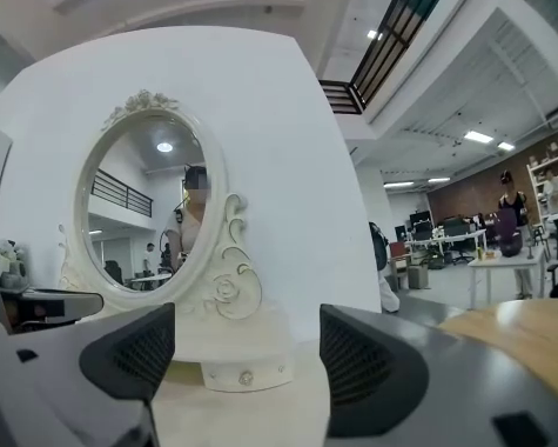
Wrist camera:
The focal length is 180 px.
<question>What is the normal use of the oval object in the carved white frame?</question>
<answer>It is a mirror, normally used for viewing one's own reflection.</answer>
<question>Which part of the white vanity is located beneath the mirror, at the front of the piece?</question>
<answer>A small drawer</answer>
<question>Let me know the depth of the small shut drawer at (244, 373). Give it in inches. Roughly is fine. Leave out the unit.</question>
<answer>10</answer>
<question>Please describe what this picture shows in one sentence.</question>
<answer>Seen between the two dark, ridged fingers of a gripper, an ornate off-white vanity with an oval mirror stands before a white panel in a large, open indoor workspace.</answer>
